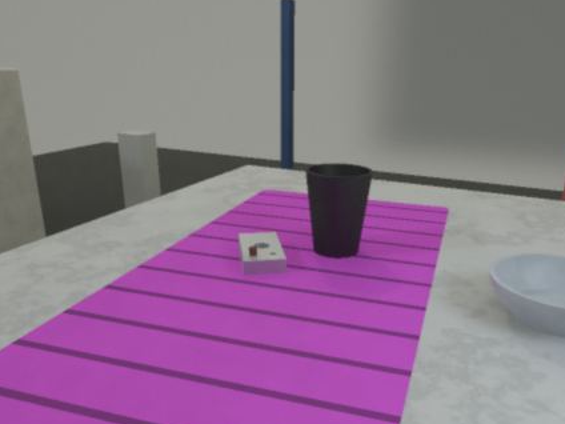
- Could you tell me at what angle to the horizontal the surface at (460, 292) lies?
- 0 degrees.
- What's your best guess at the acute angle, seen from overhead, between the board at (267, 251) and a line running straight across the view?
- 82 degrees.
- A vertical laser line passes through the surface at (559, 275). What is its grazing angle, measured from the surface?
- 34 degrees.
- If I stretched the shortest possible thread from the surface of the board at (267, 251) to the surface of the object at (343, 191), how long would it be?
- 34mm.
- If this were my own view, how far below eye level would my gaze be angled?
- 17 degrees.
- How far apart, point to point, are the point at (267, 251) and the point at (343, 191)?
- 92mm.
